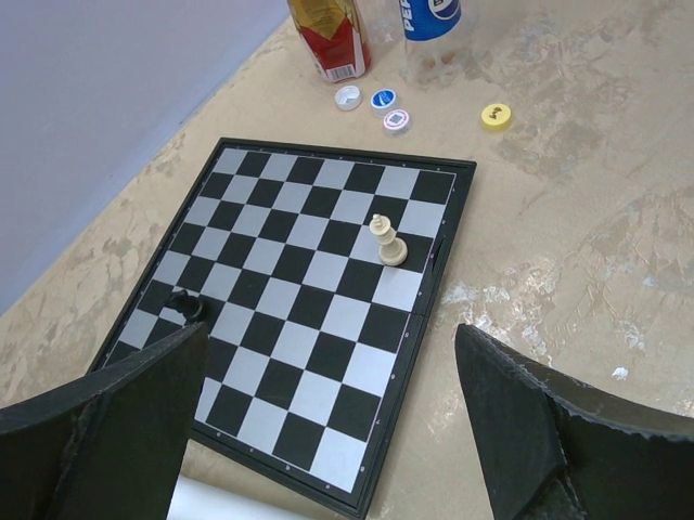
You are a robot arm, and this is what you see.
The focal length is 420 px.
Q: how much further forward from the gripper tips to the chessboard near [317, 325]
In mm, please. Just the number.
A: 126
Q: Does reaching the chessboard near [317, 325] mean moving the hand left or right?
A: left
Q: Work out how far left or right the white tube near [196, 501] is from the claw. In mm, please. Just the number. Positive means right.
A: -112
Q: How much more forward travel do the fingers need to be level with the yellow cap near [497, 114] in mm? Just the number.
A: 316
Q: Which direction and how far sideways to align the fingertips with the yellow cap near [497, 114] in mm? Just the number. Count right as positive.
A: +156
